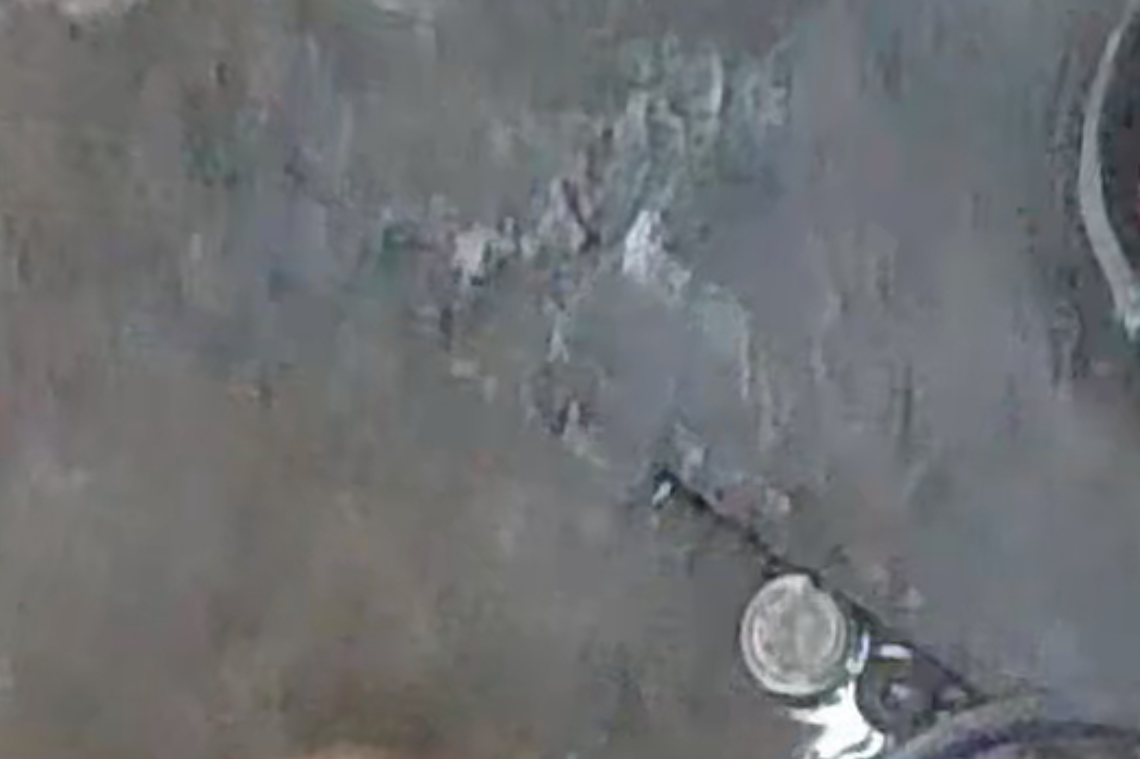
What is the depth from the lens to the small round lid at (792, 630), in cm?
65.0
